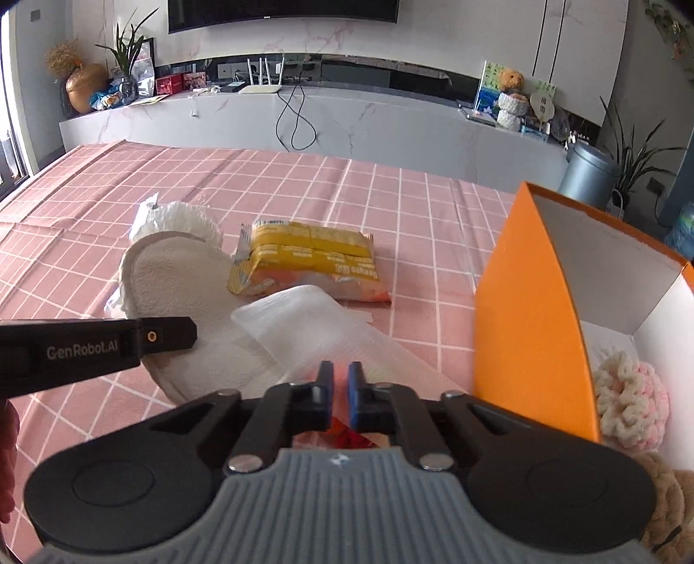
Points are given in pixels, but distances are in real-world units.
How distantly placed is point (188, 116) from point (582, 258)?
69.41 inches

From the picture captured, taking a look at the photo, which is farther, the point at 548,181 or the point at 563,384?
the point at 548,181

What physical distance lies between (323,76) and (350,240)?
5.022 feet

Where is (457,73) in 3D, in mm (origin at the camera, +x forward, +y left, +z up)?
(1245, -554, 1067)

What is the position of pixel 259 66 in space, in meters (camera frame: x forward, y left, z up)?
(1.333, 0.430, 1.165)

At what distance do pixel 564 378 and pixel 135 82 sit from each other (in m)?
2.307

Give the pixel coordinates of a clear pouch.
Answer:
(321, 333)

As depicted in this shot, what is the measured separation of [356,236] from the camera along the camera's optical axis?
28.4cm

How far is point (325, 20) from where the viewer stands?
1.157m

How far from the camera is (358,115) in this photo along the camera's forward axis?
127.1 cm

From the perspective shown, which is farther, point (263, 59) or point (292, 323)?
point (263, 59)

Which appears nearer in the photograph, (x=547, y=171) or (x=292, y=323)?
(x=292, y=323)

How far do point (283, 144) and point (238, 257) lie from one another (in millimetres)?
1378

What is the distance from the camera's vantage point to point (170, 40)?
1265mm

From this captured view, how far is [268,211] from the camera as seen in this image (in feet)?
1.145

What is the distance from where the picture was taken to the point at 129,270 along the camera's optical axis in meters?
0.166

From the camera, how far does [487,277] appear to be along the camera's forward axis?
9.57 inches

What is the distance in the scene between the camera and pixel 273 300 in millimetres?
191

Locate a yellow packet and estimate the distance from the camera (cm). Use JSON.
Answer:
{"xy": [307, 260], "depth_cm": 23.7}
